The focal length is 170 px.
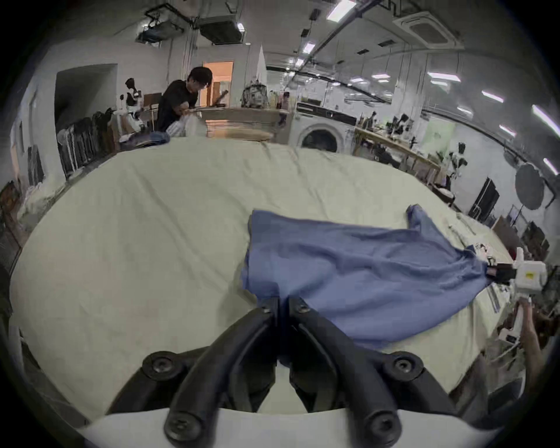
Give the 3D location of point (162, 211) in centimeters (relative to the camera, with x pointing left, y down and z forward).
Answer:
(25.8, -2.8, 30.4)

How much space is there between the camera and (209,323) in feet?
0.591

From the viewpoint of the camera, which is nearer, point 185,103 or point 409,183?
point 409,183

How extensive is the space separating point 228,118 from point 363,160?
1200 millimetres

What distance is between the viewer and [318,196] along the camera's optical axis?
0.461 m

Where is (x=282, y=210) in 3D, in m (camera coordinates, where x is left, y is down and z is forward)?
(-0.005, -0.033, 0.380)

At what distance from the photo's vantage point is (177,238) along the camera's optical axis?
10.44 inches

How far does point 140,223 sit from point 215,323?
0.261 m

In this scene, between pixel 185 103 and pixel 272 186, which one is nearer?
pixel 272 186

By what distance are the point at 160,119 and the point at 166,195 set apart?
4.781 feet

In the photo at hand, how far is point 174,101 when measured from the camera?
99.0 cm

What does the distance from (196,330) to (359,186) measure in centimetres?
64.2

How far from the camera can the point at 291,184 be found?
1.590ft

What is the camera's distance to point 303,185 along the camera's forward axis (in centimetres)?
49.8

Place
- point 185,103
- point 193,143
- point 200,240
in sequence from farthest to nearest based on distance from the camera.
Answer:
point 185,103 > point 193,143 > point 200,240

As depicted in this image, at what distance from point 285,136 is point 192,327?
1.567 metres

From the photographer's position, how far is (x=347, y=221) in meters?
0.389

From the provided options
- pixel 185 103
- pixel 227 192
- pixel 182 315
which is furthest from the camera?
pixel 185 103

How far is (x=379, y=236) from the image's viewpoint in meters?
0.322

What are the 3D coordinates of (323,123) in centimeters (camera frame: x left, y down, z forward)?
(-37.6, -89.4, 126.1)

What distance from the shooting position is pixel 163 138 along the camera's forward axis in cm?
66.8

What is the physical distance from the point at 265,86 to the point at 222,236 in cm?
164.8

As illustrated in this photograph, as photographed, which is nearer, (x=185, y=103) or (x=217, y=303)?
(x=217, y=303)
